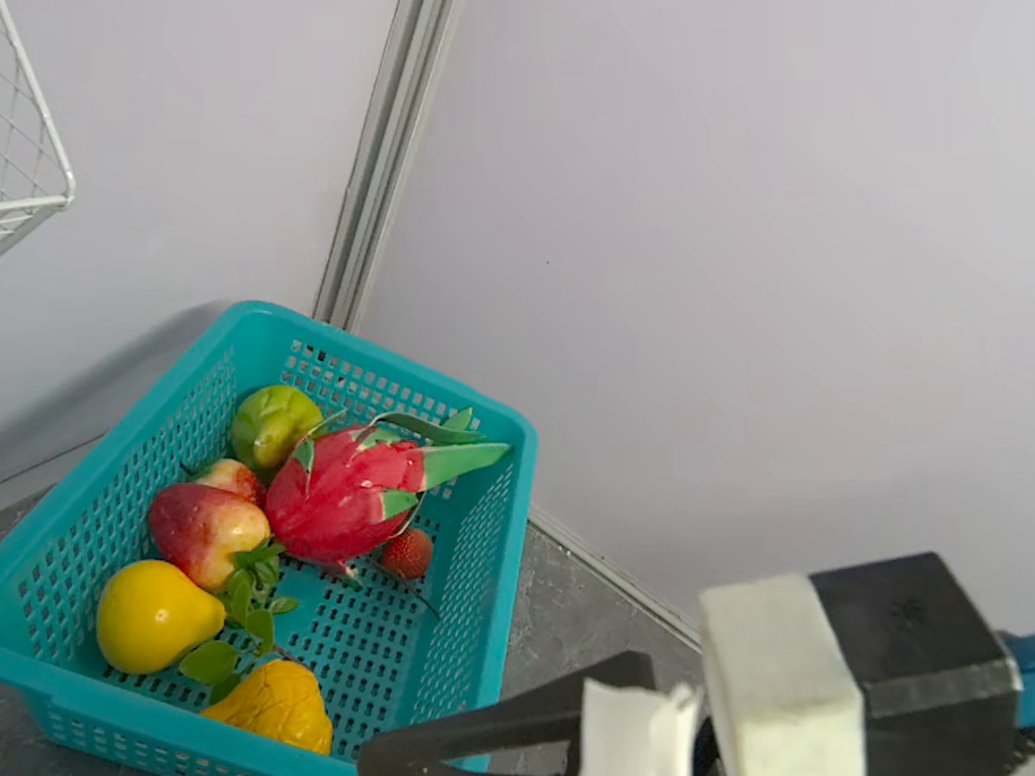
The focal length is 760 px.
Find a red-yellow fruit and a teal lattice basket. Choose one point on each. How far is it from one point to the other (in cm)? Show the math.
Red-yellow fruit: pixel (201, 531), depth: about 47.6 cm
Teal lattice basket: pixel (137, 482), depth: about 47.9 cm
Difference in the image plane: about 5.1 cm
Depth difference = 47.9 - 47.6 = 0.3 cm
Straight-line distance = sqrt(difference in the image plane^2 + depth difference^2) = sqrt(5.1^2 + 0.3^2) = 5.1 cm
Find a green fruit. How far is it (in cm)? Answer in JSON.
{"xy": [273, 425], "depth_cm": 57.6}
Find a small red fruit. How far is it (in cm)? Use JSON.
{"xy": [408, 553], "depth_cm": 59.0}
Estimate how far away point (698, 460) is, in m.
0.730
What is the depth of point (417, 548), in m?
0.594
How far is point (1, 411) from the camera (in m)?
0.513
